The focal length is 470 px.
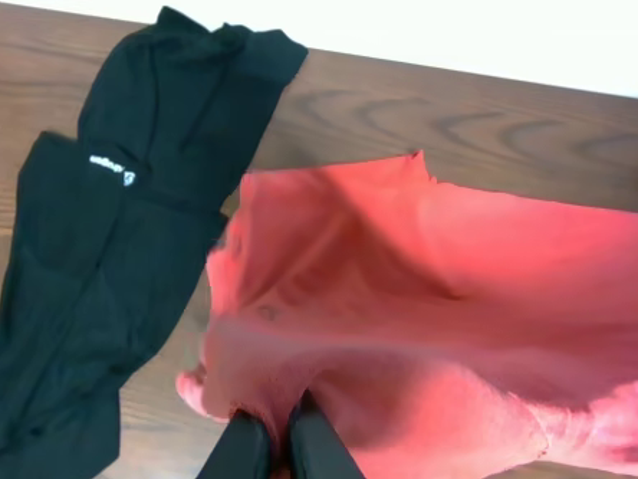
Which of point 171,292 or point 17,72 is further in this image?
point 17,72

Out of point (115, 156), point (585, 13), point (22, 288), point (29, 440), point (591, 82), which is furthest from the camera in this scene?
point (591, 82)

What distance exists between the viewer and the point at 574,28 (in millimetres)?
630

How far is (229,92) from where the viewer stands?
2.066 feet

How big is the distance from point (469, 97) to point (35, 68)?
2.015 ft

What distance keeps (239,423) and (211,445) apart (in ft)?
1.513

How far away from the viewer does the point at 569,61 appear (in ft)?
2.238

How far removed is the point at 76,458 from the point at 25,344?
0.134 m

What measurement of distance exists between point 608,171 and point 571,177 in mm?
58

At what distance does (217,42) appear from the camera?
0.634 meters

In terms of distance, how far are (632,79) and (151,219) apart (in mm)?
698

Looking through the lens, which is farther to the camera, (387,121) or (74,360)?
(387,121)

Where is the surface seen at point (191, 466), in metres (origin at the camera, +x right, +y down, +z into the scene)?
(-0.133, 0.237, 0.472)

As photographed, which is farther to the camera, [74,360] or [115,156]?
[115,156]

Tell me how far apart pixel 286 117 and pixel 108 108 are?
9.27 inches

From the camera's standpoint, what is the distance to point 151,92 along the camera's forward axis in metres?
0.605

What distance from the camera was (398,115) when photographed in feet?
2.187

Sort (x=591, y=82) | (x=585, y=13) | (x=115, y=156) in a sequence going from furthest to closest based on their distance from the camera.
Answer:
(x=591, y=82), (x=585, y=13), (x=115, y=156)

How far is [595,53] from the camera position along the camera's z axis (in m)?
0.668

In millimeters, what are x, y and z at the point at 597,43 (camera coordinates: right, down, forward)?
(367, -260, 652)

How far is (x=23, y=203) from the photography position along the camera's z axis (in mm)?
533

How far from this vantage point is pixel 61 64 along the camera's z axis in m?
0.623

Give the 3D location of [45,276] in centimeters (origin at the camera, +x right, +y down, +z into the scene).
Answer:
(-31.3, 4.3, 50.5)
